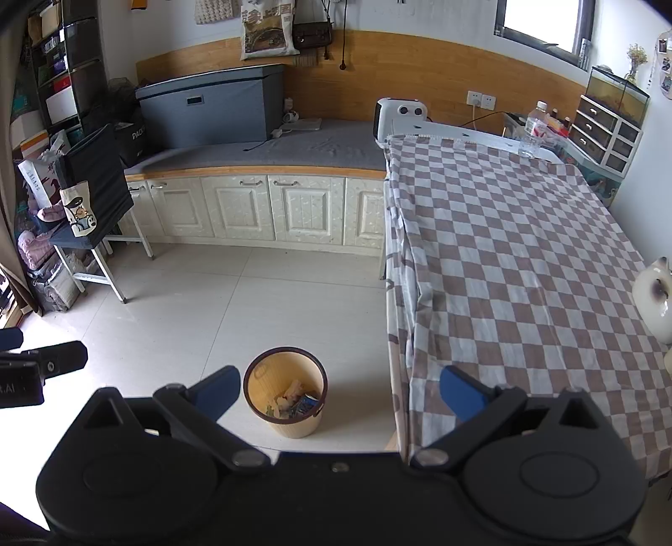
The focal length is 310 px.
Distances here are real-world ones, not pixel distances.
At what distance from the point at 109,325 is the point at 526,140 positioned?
1.894m

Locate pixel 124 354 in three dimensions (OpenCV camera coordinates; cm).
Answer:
(-96.5, 28.0, 111.8)

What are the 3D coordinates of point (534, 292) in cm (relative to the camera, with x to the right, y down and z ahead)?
(31.2, 0.1, 44.3)

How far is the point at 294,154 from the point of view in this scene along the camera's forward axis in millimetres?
1216

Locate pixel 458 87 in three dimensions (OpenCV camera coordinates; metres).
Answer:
(0.607, -1.075, 1.316)

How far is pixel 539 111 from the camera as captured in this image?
27.84 inches

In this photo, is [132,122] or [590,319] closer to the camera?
[590,319]

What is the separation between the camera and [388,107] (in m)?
1.135

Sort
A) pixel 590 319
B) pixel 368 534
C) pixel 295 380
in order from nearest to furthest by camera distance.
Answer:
1. pixel 368 534
2. pixel 590 319
3. pixel 295 380

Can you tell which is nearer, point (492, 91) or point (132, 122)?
point (132, 122)

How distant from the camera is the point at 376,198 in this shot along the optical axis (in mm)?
1290

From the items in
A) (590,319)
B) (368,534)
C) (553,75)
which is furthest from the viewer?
(553,75)

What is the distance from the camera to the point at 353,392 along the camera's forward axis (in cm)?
107.4

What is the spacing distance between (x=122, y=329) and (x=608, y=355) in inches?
66.79

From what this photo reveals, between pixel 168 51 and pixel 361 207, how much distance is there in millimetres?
1513

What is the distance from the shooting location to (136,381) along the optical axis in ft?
3.413

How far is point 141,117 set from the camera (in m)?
1.179

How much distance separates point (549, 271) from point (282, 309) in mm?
1059

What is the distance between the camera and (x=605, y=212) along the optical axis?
25.94 inches

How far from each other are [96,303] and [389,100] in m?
1.755

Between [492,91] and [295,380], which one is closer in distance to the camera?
[295,380]

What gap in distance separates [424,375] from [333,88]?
1591mm

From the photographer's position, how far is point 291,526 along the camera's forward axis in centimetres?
3.9
